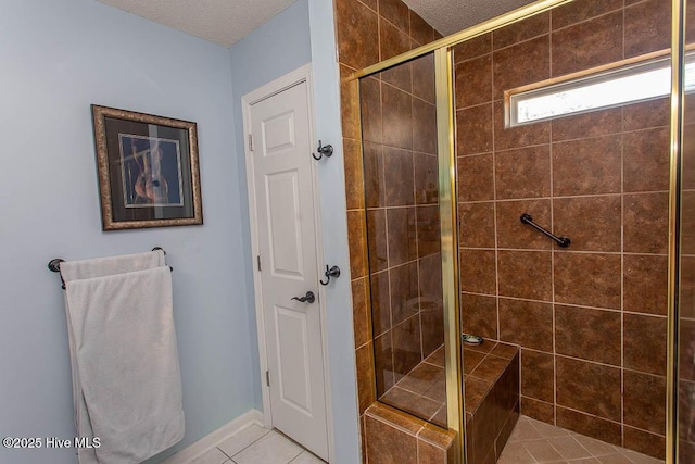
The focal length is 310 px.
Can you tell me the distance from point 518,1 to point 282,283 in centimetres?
215

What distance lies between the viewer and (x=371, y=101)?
149cm

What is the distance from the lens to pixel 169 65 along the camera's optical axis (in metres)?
1.74

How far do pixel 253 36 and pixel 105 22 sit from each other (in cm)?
72

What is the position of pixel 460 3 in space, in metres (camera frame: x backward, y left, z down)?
(-1.81, -0.66, -1.32)

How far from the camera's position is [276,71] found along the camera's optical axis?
1.77 meters

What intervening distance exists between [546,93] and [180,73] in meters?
2.16

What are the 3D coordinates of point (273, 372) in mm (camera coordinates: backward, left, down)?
(-2004, 477, 897)

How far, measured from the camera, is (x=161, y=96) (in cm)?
171

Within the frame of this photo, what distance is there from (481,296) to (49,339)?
2410 mm

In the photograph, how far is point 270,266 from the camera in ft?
6.44

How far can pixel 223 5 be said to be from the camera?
1611 millimetres

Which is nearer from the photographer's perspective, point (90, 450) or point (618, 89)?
point (90, 450)

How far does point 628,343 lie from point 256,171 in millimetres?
2324

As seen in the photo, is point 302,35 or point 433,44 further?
point 302,35

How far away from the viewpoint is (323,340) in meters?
1.71

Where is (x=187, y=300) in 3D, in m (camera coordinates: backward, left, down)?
(-1.82, 0.93, 0.40)

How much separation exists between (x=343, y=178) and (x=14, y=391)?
1.62 m

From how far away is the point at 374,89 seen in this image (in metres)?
1.47

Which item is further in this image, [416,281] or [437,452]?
[416,281]

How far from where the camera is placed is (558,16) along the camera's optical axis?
1792 mm
